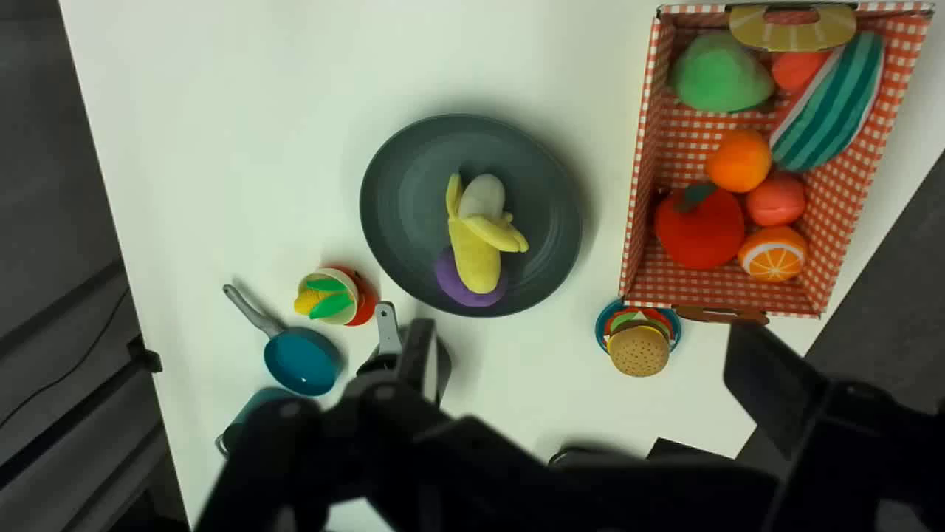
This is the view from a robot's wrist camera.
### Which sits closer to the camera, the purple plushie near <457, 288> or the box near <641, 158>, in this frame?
the box

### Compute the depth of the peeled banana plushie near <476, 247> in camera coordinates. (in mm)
561mm

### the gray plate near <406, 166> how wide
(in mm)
260mm

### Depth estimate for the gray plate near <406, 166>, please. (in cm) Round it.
62cm

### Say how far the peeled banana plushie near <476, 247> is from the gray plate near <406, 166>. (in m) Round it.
0.13m

